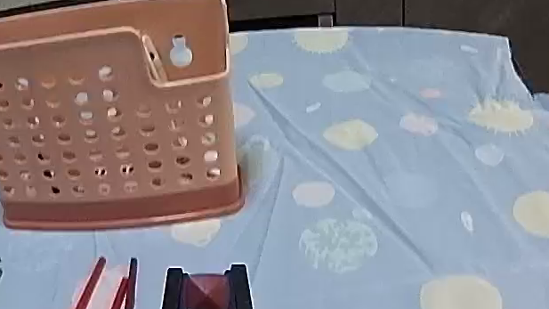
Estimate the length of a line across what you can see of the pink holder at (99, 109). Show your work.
Real span ~ 15.9 cm
Opposite edges: (82, 5), (111, 227)
Apparent span = sqrt((111 - 82)**2 + (227 - 5)**2) = 224 px
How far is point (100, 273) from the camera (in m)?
0.348
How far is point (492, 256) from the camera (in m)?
0.312
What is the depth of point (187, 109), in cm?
34.6
